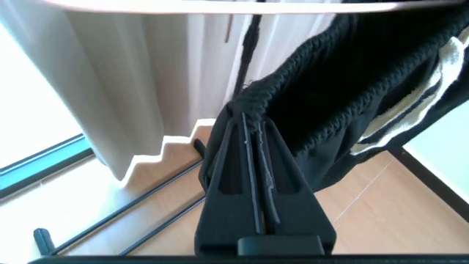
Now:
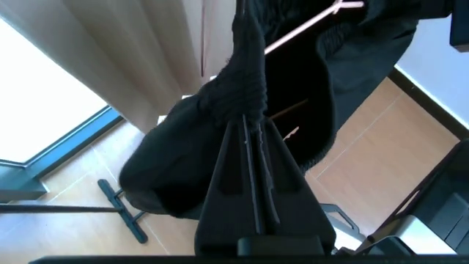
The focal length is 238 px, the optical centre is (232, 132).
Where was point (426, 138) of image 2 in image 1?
[423, 207]
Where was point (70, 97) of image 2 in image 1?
[31, 117]
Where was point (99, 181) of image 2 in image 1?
[36, 230]
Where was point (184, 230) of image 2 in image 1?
out of view
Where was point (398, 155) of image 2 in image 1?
[398, 224]
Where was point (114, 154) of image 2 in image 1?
[68, 196]
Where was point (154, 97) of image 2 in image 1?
[133, 130]
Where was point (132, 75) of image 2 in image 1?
[113, 95]
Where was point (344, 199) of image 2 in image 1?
out of view
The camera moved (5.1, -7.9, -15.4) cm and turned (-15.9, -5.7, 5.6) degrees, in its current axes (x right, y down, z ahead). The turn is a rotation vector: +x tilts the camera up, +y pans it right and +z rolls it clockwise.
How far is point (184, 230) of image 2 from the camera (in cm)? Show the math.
Match in image 1: out of view, so can't triangulate
Estimated depth ~ 119.9 cm
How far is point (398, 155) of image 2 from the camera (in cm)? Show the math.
Match in image 1: (398, 224)
Lens distortion: small
Without the rotation = (398, 224) rotated by (15.9, 5.7, -5.6) degrees = (430, 140)
Shift in x = 430 - 398 = 32 px
Pixels from centre = 430 - 232 = 198 px
Depth = (focal length * move right - pixels from centre * move ahead) / shift = (238 * 5.1 - 198 * (-15.4)) / 32 = (1213.8 - (-3049.2)) / 32 = 4263 / 32 = 133.2 cm
